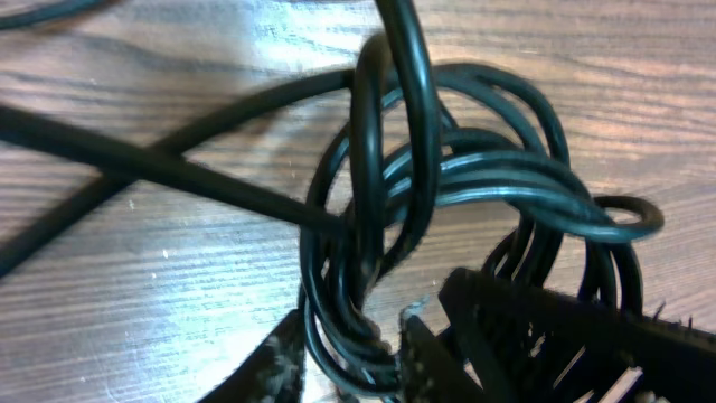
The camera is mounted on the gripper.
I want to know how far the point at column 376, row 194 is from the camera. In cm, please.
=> 7.9 cm
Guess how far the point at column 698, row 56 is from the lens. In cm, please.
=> 21.3 cm
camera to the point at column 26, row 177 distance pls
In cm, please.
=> 12.1 cm
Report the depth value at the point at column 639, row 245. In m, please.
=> 0.247 m
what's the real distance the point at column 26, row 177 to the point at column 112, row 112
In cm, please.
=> 3.5 cm
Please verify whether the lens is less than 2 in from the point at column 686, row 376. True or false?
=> False
